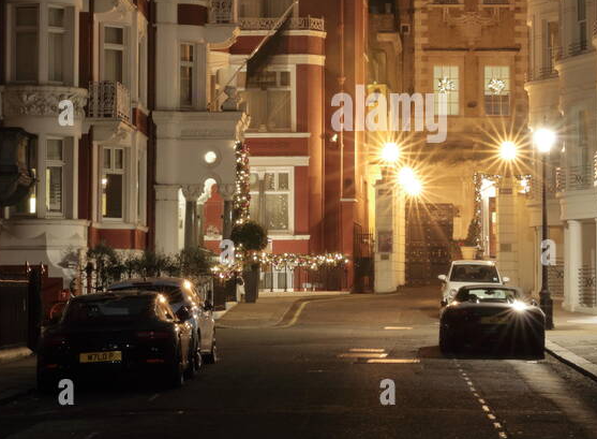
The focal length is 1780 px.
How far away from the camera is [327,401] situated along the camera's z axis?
23.8 m

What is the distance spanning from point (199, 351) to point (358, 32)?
45.8 meters

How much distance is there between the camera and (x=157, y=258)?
4995cm

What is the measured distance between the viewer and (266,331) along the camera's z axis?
1824 inches

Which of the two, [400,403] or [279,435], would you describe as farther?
[400,403]

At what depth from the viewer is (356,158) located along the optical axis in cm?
7643

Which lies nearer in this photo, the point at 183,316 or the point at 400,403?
the point at 400,403

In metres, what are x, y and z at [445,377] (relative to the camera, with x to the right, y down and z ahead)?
(2.39, 2.57, 29.07)

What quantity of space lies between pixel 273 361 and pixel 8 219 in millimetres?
15284

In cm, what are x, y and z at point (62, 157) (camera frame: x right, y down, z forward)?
(-632, -167, 4823)

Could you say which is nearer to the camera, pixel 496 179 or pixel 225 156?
pixel 225 156

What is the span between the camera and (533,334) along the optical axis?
3465 cm

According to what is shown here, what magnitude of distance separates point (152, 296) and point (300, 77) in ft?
147

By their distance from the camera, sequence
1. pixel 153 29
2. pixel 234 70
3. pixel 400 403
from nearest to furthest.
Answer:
pixel 400 403, pixel 153 29, pixel 234 70

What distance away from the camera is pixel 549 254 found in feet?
159

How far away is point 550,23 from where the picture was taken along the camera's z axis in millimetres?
61950

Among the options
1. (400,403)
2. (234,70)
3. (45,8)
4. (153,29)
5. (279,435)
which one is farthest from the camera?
(234,70)

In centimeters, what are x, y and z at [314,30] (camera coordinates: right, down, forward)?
(64, -758, 7161)

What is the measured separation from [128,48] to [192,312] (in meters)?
23.9

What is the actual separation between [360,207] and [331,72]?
7.87m

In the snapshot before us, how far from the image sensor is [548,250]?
1807 inches

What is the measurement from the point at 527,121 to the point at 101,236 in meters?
27.1

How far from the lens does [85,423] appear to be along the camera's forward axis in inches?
841
